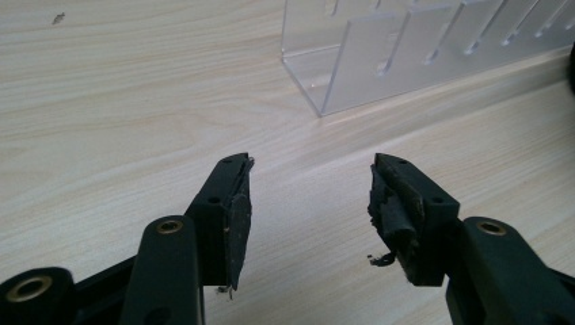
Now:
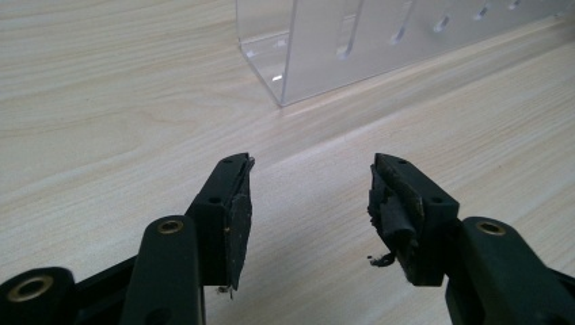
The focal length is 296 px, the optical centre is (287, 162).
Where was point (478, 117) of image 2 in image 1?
[503, 135]
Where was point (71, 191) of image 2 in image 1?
[134, 181]
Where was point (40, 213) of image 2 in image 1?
[108, 198]
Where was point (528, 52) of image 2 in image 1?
[552, 76]
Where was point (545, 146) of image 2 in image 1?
[570, 166]
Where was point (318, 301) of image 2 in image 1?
[357, 293]
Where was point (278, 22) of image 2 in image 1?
[318, 39]
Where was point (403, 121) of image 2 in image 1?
[433, 135]
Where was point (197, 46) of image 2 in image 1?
[243, 58]
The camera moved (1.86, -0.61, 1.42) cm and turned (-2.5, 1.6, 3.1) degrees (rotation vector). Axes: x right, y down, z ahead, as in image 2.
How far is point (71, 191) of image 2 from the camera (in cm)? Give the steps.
In image 1: (134, 181)
Lens distortion: small
Without the rotation = (134, 181) rotated by (2.5, -1.6, -3.1) degrees = (125, 177)
Shift in x = 125 - 71 = 54 px
Pixels from centre = 125 - 287 = -162 px
Depth = (focal length * move right - pixels from centre * move ahead) / shift = (296 * 1.86 - (-162) * 1.42) / 54 = (550.56 - (-230.04)) / 54 = 780.6 / 54 = 14.5 cm
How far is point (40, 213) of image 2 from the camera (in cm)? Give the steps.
In image 1: (108, 198)
Lens distortion: small
Without the rotation = (108, 198) rotated by (2.5, -1.6, -3.1) degrees = (99, 195)
Shift in x = 99 - 40 = 59 px
Pixels from centre = 99 - 287 = -188 px
Depth = (focal length * move right - pixels from centre * move ahead) / shift = (296 * 1.86 - (-188) * 1.42) / 59 = (550.56 - (-266.96)) / 59 = 817.52 / 59 = 13.9 cm
